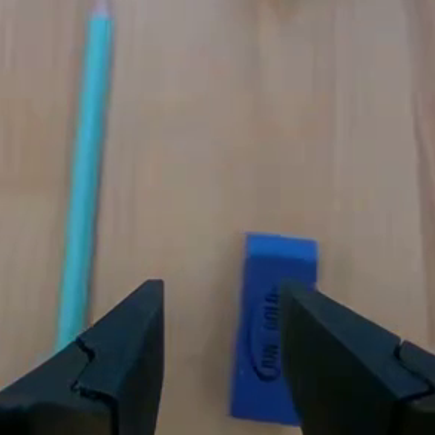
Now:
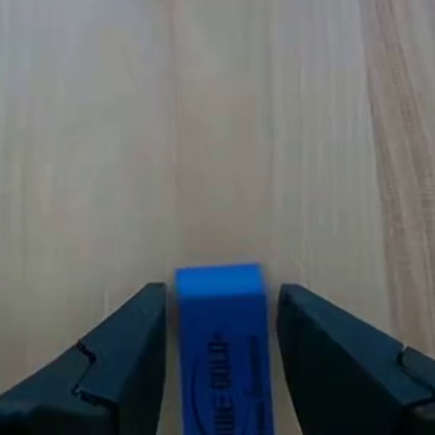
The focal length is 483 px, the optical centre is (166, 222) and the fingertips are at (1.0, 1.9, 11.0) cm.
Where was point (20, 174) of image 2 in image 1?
[128, 155]
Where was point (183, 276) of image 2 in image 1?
[252, 240]
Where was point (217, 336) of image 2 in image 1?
[274, 288]
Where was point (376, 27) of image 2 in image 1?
[422, 58]
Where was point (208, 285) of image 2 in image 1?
[271, 248]
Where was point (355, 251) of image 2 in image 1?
[397, 230]
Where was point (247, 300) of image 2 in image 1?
[302, 264]
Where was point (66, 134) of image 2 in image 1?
[166, 124]
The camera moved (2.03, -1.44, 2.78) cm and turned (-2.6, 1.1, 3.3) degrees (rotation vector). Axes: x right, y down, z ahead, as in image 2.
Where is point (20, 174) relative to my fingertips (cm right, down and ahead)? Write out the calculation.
Same point in image 1: (128, 155)
Lens distortion: small
With the camera's turn undone = (128, 155) rotated by (2.6, -1.1, -3.3) degrees = (114, 135)
Shift in x = 114 - 20 = 94 px
Pixels from centre = 114 - 166 = -52 px
Depth = (focal length × move right - pixels from centre × move ahead) / shift = (483 × 2.03 - (-52) × 2.78) / 94 = (980.49 - (-144.56)) / 94 = 1125.05 / 94 = 12.0 cm
Right of the camera = (x - centre x) × depth / focal length = (20 - 166) × 12.0 / 483 = -3.6 cm
Down from the camera = (y - centre y) × depth / focal length = (174 - 222) × 12.0 / 483 = -1.2 cm
Offset = (right, down, depth) - fingertips = (-3.6, -1.2, 12.0) - (1.0, 1.9, 11.0) = (-4.6, -3.1, 1.0) cm
Would closing now pinch that exact spot? no
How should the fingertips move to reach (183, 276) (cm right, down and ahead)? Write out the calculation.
Same point in image 1: (252, 240)
Lens distortion: small
With the camera's turn undone = (252, 240) rotated by (2.6, -1.1, -3.3) degrees = (243, 213)
Shift in y = 213 - 276 = -63 px
Pixels from centre = 213 - 222 = -9 px
Depth = (focal length × move down - pixels from centre × move ahead) / shift = (483 × (-1.44) - (-9) × 2.78) / (-63) = (-695.52 - (-25.02)) / (-63) = -670.5 / (-63) = 10.6 cm
Right of the camera = (x - centre x) × depth / focal length = (183 - 166) × 10.6 / 483 = 0.4 cm
Down from the camera = (y - centre y) × depth / focal length = (276 - 222) × 10.6 / 483 = 1.2 cm
Offset = (right, down, depth) - fingertips = (0.4, 1.2, 10.6) - (1.0, 1.9, 11.0) = (-0.6, -0.7, -0.4) cm
Would closing now pinch that exact spot? yes
